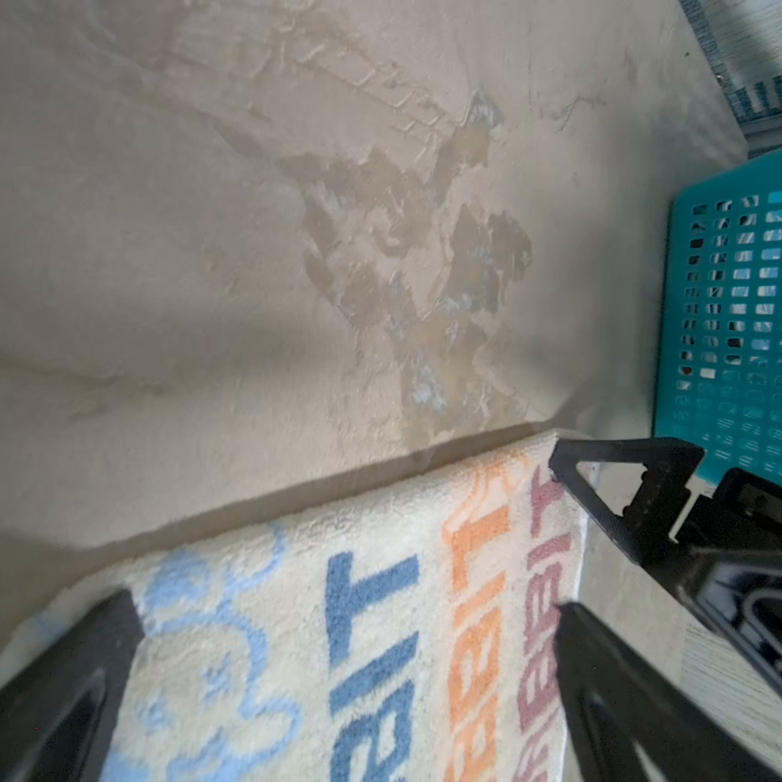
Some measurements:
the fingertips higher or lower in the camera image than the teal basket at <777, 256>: lower
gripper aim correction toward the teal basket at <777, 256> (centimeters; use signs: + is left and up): (-27.3, 2.9)
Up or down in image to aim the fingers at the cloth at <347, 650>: down
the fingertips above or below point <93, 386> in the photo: below
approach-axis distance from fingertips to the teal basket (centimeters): 20.8
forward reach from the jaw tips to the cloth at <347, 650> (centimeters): 2.7
